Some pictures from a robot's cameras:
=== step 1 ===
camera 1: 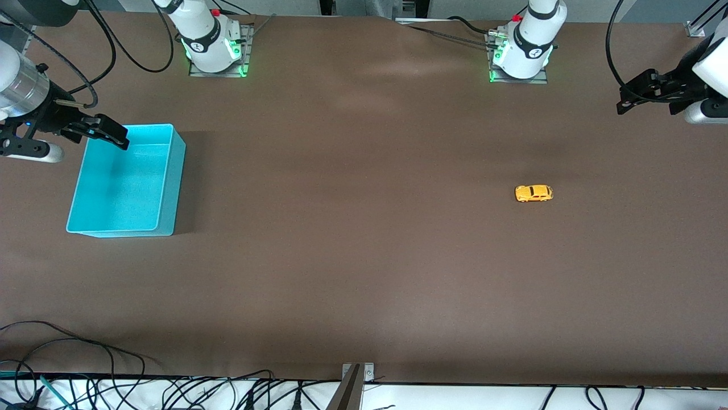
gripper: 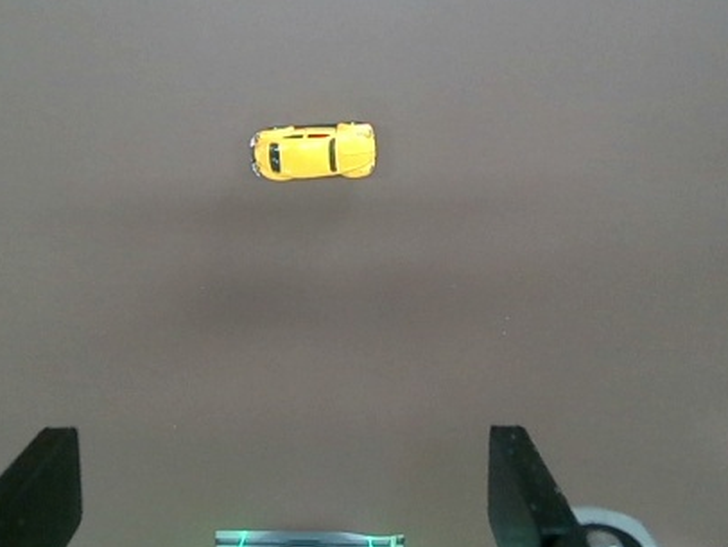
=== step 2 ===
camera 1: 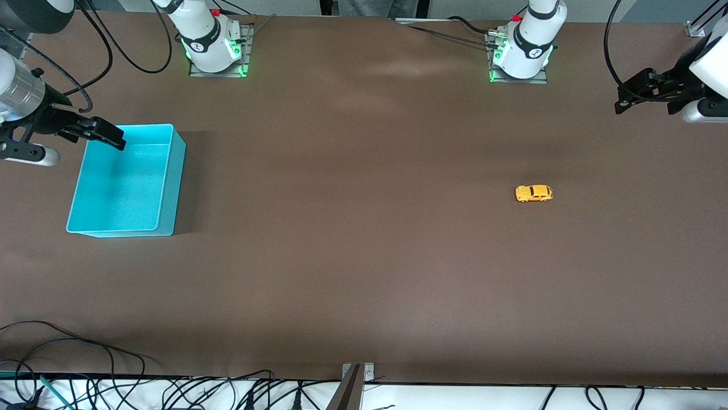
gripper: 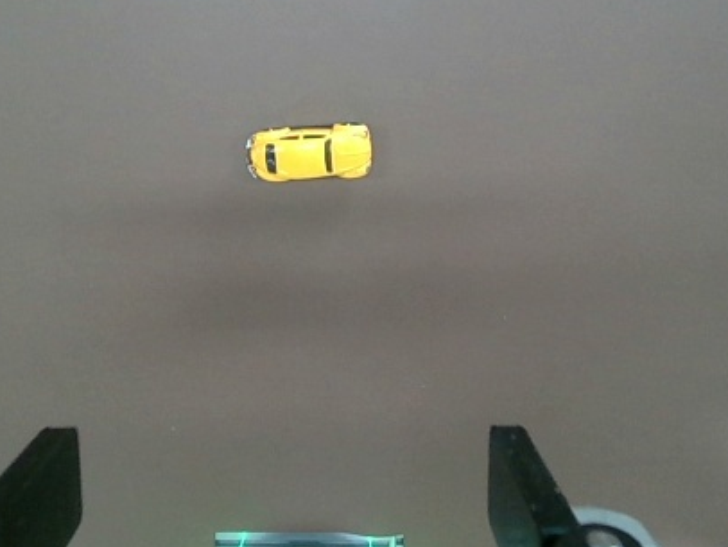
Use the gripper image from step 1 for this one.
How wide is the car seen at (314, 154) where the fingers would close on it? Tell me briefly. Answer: About 4.5 centimeters.
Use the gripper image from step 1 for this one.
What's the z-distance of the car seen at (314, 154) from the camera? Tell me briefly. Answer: 59.5 centimeters or so.
